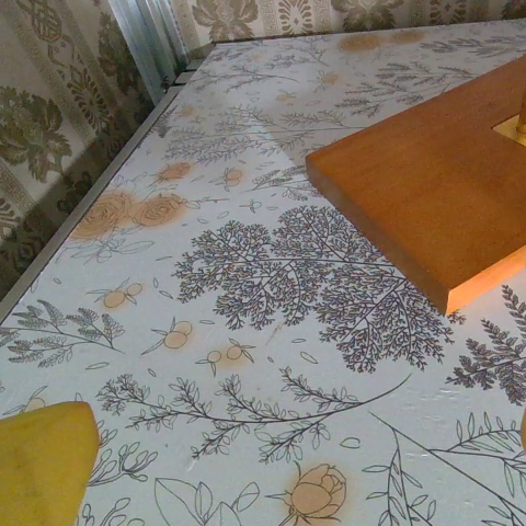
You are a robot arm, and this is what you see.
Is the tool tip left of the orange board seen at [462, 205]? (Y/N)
Y.
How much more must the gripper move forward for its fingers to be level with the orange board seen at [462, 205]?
12.1 centimetres.
